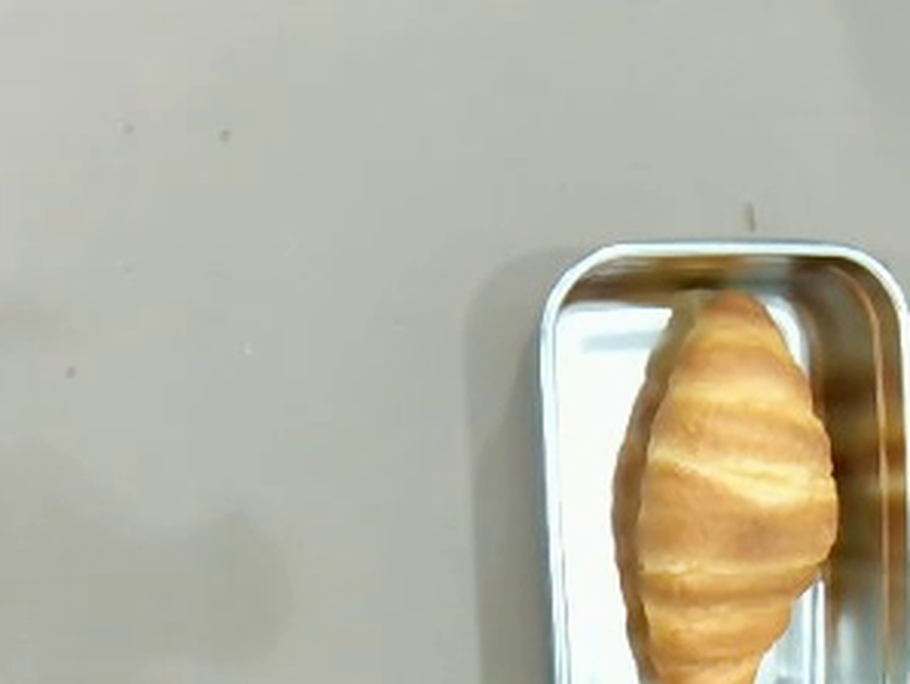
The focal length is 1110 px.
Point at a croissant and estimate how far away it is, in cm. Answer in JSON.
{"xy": [725, 493], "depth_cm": 34.5}
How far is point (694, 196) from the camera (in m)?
0.38
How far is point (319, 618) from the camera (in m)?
0.38
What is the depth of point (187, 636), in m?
0.37
